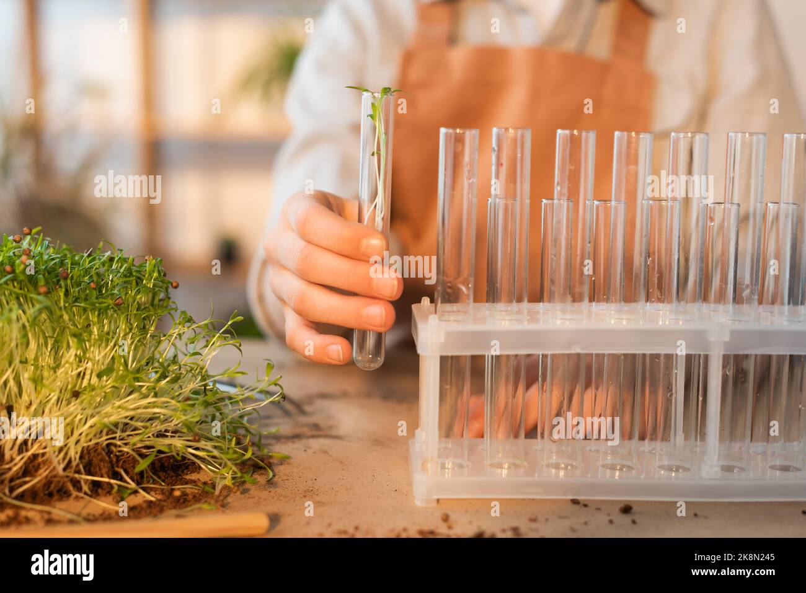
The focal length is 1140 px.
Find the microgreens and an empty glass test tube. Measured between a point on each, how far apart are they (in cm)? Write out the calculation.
Microgreens: at (379, 150), depth ≈ 51.2 cm
Empty glass test tube: at (506, 297), depth ≈ 51.3 cm
Gap across the image ≈ 8.7 cm
Depth gap = 51.3 - 51.2 = 0.1 cm
Total distance = √(gap across the image² + depth gap²) = √(8.7² + 0.1²) = 8.7 cm
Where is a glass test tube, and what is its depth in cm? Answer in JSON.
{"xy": [580, 246], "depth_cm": 50.8}
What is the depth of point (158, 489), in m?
0.493
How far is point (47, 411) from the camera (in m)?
0.478
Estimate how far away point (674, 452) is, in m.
0.509
